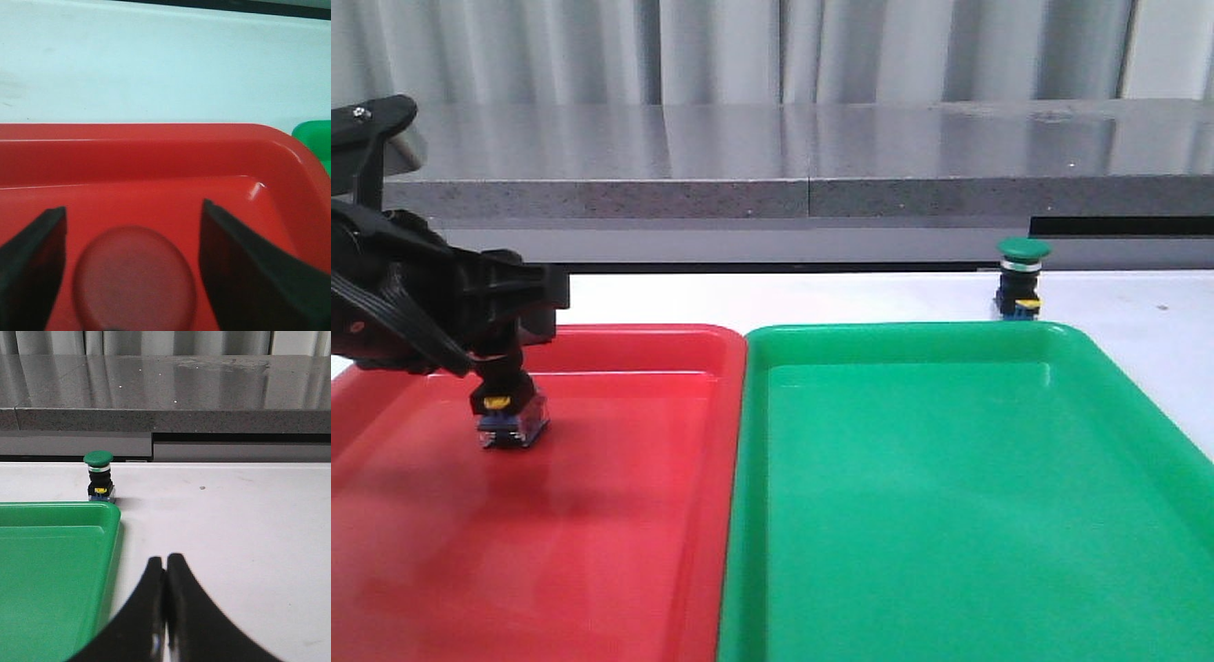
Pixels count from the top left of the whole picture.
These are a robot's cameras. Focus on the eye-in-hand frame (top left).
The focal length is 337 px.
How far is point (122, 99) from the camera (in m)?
0.26
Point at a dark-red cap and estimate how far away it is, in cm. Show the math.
Pixel: (135, 286)
Edge pixels: (74, 278), (193, 278)
Size in pixels = 193 − 74 = 119 px
True size ≈ 4.0 cm
Depth = focal length × true size ÷ size in pixels = 337 × 4.0 ÷ 119 = 11.3 cm
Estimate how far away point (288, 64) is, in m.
0.34
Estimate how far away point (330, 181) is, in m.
0.21
